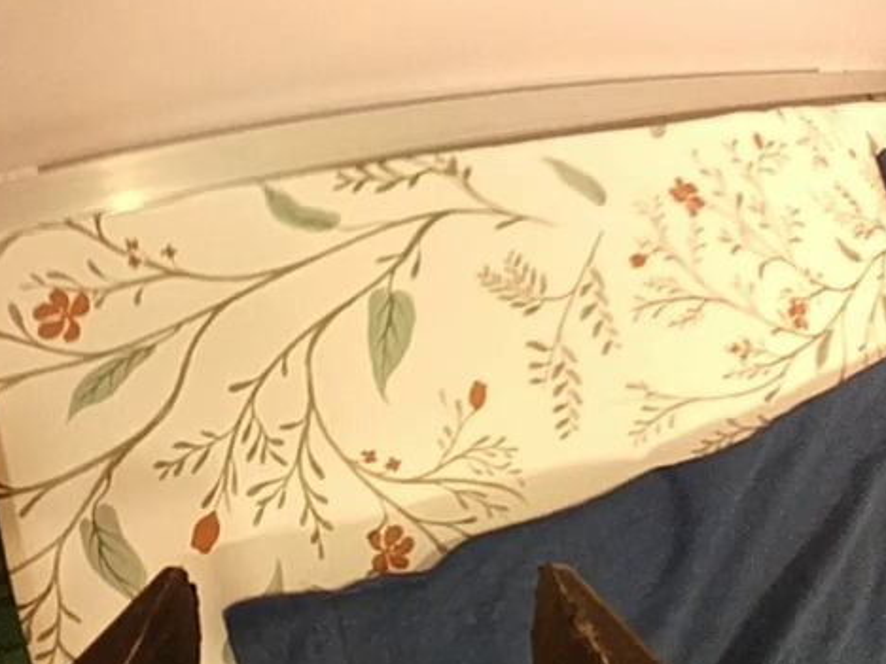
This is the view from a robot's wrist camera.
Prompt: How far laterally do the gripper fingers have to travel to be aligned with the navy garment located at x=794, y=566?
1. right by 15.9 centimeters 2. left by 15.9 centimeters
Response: 1

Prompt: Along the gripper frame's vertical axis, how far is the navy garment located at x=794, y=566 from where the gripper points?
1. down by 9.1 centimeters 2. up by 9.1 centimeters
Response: 1

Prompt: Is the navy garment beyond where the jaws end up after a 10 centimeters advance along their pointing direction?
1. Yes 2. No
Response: 2

